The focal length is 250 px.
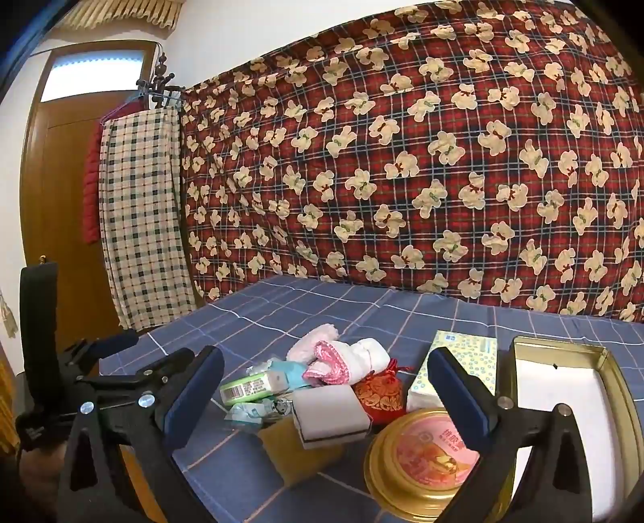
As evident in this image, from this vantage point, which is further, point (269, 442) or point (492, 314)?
point (492, 314)

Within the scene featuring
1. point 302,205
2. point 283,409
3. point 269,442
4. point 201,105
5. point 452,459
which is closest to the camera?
point 452,459

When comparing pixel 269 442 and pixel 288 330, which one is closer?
pixel 269 442

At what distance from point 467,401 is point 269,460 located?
21.7 cm

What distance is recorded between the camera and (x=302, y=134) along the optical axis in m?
0.558

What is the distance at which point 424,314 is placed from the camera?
0.465 meters

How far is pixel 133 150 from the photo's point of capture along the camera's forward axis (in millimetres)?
694

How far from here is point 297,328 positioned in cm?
44.8

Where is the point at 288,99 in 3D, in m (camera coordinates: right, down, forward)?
(-0.101, -0.496, 0.555)

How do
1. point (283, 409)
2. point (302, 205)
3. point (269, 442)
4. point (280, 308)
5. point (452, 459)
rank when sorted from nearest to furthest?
1. point (452, 459)
2. point (269, 442)
3. point (283, 409)
4. point (280, 308)
5. point (302, 205)

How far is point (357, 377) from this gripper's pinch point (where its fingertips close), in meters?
0.130

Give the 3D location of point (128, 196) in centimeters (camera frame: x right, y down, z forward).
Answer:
(-80.5, -33.3, 73.5)

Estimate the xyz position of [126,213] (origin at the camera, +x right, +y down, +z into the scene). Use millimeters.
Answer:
(-812, -260, 745)

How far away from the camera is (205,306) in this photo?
569 millimetres

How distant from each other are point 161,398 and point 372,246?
540mm

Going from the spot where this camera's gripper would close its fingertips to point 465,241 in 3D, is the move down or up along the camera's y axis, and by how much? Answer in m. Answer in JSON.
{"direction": "up", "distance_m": 0.110}

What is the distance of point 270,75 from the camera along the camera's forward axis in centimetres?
52.3

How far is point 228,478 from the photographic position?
0.546 feet

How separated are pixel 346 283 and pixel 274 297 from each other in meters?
0.193

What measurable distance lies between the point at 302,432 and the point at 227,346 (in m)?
0.274

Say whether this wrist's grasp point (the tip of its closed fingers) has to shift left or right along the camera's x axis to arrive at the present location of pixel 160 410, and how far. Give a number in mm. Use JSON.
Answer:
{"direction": "left", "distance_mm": 54}

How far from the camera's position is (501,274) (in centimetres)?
43.9

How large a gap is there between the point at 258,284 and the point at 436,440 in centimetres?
63.4

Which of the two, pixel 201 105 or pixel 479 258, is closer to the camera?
pixel 479 258

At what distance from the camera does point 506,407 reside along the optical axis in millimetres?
58

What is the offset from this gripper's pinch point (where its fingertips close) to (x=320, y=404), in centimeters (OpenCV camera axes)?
(-0.5, 7.6, 7.0)

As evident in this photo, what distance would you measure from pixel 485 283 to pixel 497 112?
370mm
